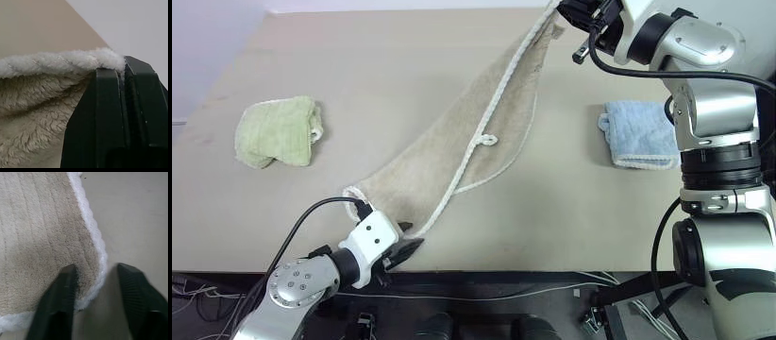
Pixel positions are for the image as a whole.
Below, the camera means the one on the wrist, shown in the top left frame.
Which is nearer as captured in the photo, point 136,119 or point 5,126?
point 136,119

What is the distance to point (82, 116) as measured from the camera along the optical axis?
2.77 inches

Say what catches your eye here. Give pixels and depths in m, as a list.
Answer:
- hem (16, 67): 0.084 m

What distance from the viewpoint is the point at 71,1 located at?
705 millimetres

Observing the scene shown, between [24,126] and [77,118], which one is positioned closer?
[77,118]

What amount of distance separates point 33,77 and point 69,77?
0.49 inches

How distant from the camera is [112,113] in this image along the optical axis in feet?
0.223

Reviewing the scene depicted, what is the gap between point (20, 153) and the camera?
9.8 centimetres

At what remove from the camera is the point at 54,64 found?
8.4 cm

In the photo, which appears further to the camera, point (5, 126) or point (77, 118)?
point (5, 126)

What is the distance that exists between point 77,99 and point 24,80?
19 millimetres

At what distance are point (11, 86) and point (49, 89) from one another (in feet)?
0.047

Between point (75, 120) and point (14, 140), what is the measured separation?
38 mm

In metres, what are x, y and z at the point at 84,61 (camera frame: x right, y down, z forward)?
(0.000, -0.007, 0.084)

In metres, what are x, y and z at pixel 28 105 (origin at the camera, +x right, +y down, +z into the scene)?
(-0.019, 0.007, 0.095)

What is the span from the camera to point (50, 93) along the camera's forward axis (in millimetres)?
91

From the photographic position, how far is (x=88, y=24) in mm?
717

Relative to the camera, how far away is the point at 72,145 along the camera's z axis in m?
0.065
